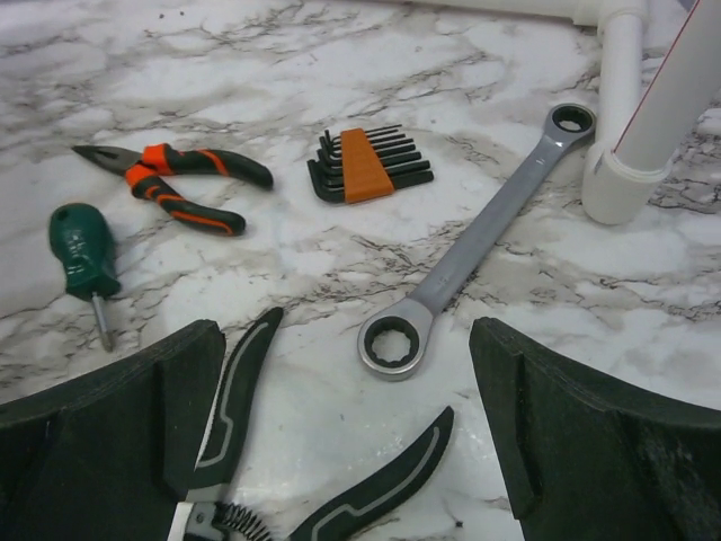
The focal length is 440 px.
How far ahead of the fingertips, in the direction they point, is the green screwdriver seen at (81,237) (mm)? 101 millimeters
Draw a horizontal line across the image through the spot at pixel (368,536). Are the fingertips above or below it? Above
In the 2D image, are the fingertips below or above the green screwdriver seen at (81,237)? Below
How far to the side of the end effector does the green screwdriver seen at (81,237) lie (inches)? Left by 6.2 inches
